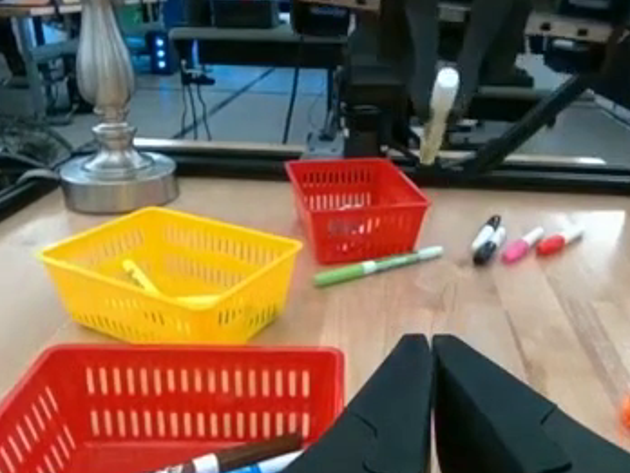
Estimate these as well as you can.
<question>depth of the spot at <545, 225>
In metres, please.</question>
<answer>~0.623 m</answer>
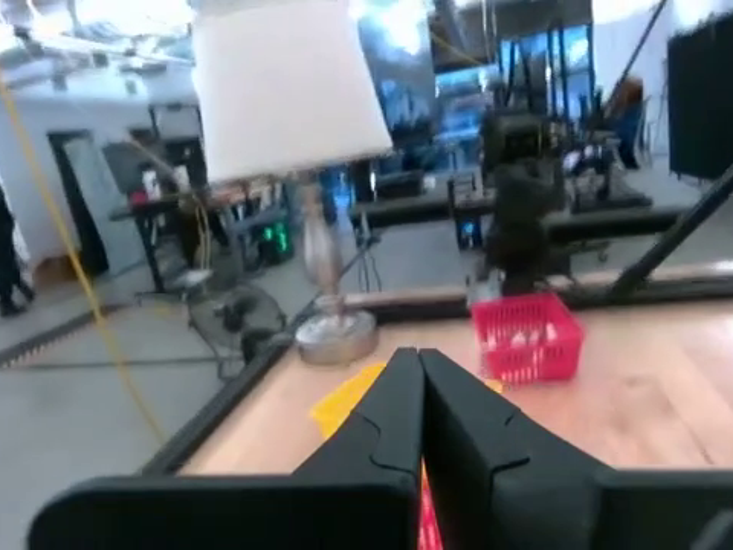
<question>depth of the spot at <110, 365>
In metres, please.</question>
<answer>~3.056 m</answer>
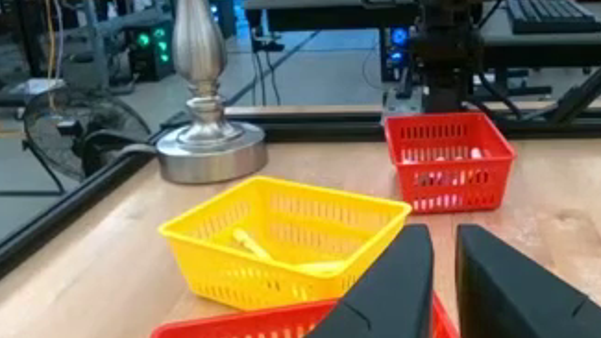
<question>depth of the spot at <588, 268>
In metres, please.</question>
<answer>~0.440 m</answer>
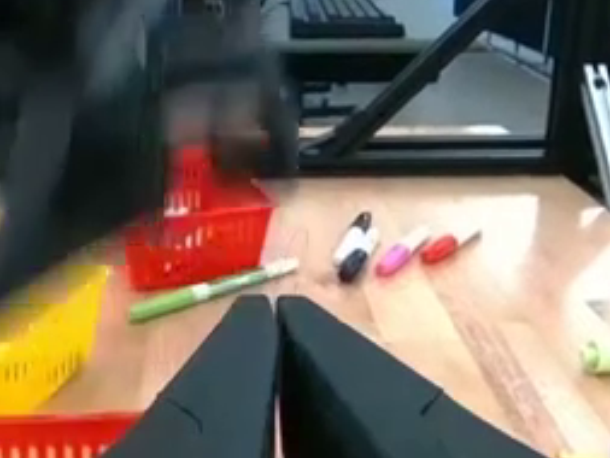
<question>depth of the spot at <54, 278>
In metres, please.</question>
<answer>~0.222 m</answer>
